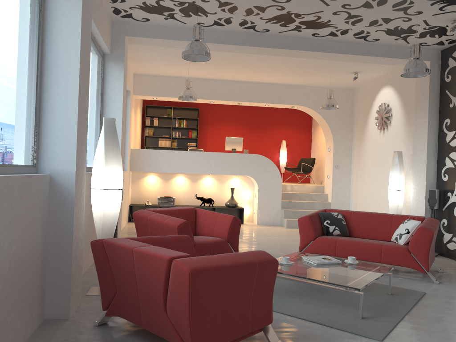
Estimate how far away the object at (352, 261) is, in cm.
447.4
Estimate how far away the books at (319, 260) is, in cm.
449.6
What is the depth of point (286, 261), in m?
4.296
